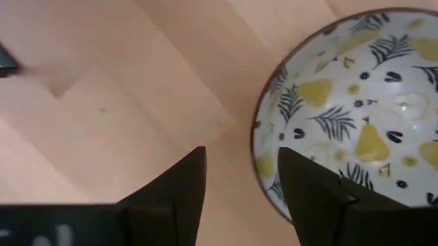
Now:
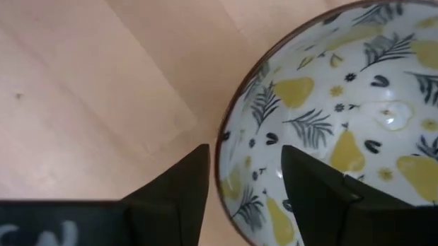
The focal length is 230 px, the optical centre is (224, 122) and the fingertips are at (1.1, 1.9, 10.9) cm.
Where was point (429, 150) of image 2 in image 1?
out of view
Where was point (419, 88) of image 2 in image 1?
[428, 79]
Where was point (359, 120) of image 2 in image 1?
[379, 113]
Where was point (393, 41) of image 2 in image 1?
[392, 41]
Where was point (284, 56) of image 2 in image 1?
[299, 62]
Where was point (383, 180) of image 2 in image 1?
[407, 166]
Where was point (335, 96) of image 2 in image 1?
[353, 93]
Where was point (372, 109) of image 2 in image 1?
[389, 102]
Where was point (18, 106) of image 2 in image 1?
[102, 116]
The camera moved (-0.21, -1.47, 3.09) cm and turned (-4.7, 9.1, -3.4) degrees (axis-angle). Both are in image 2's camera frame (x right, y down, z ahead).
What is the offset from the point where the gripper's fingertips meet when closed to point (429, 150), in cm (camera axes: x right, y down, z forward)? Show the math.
Same point in image 1: out of view, so can't triangulate
Estimated depth ~ 11.8 cm
Right of the camera ~ 10.7 cm
Down from the camera ~ 1.5 cm
From the fingertips = (right, down, depth) - fingertips = (10.7, 1.5, 11.8) - (1.1, 1.9, 10.9) = (9.6, -0.4, 0.9) cm
Would closing now pinch that exact spot? no
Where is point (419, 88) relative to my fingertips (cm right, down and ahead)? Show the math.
Same point in image 1: (428, 79)
Lens distortion: small
With the camera's turn undone = (428, 79) rotated by (4.7, -9.1, 3.4) degrees = (375, 75)
Shift in x = 375 - 419 = -44 px
Pixels from centre = 375 - 224 = 151 px
Depth = (focal length * move right - pixels from centre * move ahead) / shift = (230 * (-0.21) - 151 * 3.09) / (-44) = (-48.3 - 466.59) / (-44) = -514.89 / (-44) = 11.7 cm
Right of the camera ~ 10.1 cm
Down from the camera ~ -1.8 cm
From the fingertips = (right, down, depth) - fingertips = (10.1, -1.8, 11.7) - (1.1, 1.9, 10.9) = (9.0, -3.7, 0.8) cm
Would closing now pinch that exact spot? no
